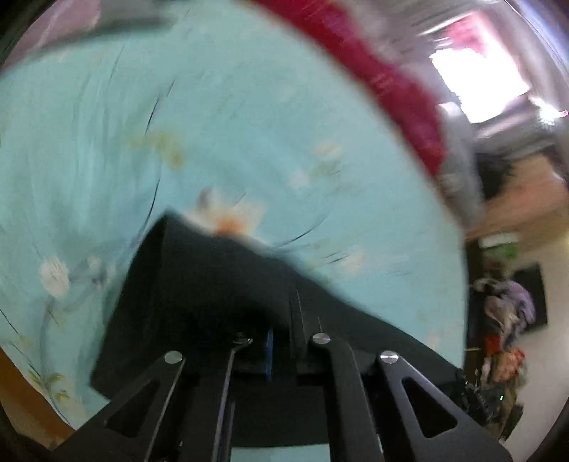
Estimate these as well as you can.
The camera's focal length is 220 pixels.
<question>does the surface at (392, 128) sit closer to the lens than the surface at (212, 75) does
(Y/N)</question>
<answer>N</answer>
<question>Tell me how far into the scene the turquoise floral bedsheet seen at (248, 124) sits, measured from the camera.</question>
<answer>25 centimeters</answer>
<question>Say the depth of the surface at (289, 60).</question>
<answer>38 centimeters</answer>
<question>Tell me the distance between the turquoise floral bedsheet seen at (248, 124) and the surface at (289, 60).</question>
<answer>30 centimeters</answer>
